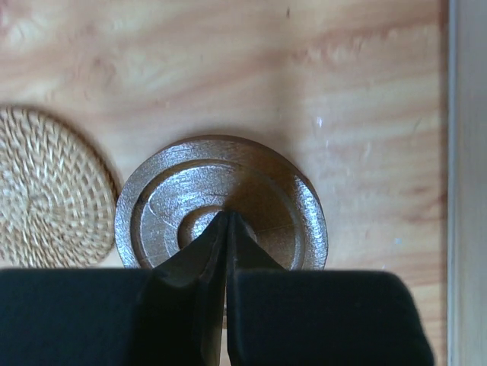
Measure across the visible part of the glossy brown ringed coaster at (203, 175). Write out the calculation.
Real size ≈ 10.2 cm
Edge pixels: (118, 201), (319, 203)
Size in the image = √((319 − 118)² + (203 − 201)²) = 201 px
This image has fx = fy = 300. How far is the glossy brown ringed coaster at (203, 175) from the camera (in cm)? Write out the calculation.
Distance from the camera = focal length × real size / size in the image = 300 × 10.2 / 201 = 15.2 cm
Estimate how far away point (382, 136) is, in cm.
13.4
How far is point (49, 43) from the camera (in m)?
0.137
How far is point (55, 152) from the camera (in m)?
0.155
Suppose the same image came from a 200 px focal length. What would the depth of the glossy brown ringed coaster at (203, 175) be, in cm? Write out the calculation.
Distance from the camera = focal length × real size / size in the image = 200 × 10.2 / 201 = 10.1 cm
